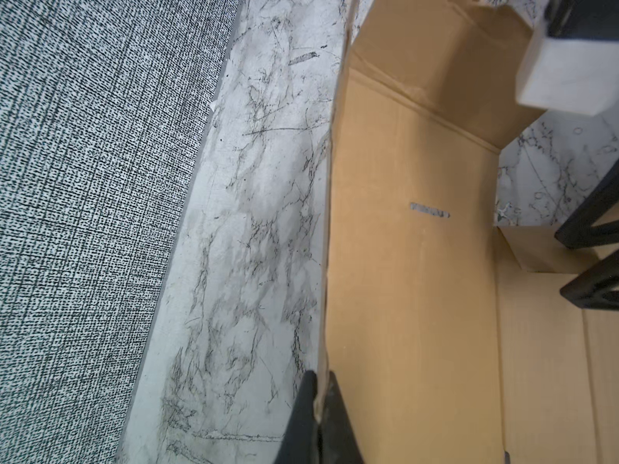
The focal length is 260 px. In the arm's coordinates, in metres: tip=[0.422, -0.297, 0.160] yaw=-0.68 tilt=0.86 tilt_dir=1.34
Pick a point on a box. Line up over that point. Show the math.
Box: at (474, 368)
Going straight down, the gripper lands at: (347, 371)
Offset right in the image ~ 0.058 m
Offset up in the image ~ -0.007 m
Image right, in the arm's axes = (cos(yaw), sin(yaw)) = (cos(-0.68), sin(-0.68)) = (0.778, -0.629)
Image up, in the arm's axes = (-sin(yaw), cos(yaw)) = (0.629, 0.778)
Move = offset right * image right + offset up * image up = 0.058 * (0.778, -0.629) + (-0.007) * (0.629, 0.778) = (0.041, -0.042) m
Target = tip + move = (0.422, -0.297) + (0.041, -0.042) = (0.463, -0.339) m
Distance to move = sqrt(0.041**2 + (-0.042)**2) = 0.059 m
Lined up already (within 0.02 m)? 0.059 >= 0.02, so no
